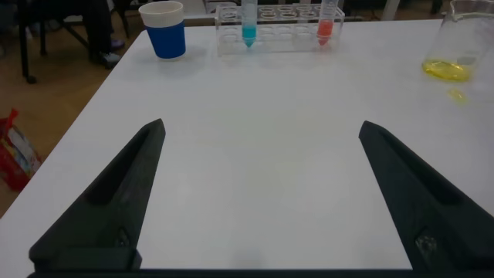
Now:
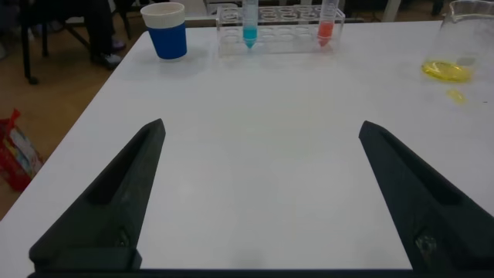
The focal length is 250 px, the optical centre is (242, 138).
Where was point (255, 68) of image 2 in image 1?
[254, 67]
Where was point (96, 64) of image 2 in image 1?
[94, 63]
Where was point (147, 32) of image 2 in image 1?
[145, 31]
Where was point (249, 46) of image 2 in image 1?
[248, 45]
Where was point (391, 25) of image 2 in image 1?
[391, 23]
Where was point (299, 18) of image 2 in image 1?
[298, 16]
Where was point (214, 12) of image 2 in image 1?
[213, 11]
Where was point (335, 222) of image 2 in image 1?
[335, 223]
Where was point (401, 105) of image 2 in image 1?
[401, 104]
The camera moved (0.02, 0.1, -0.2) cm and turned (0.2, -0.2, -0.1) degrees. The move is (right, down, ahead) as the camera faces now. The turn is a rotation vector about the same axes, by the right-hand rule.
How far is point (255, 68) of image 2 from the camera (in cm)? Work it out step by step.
Match in image 1: (254, 67)
Lens distortion: small
With the camera's turn undone = (254, 67) rotated by (-0.2, 0.2, 0.1) degrees = (255, 68)
Disparity in x = 255 - 255 = 0 px, too small to triangulate
Depth by eye ~ 46.2 cm
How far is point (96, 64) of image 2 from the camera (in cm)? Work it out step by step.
Match in image 1: (94, 63)
Lens distortion: small
With the camera's turn undone = (94, 63) rotated by (-0.2, 0.2, 0.1) degrees = (95, 64)
Disparity in x = 95 - 96 = -1 px, too small to triangulate
Depth by eye ~ 207.1 cm
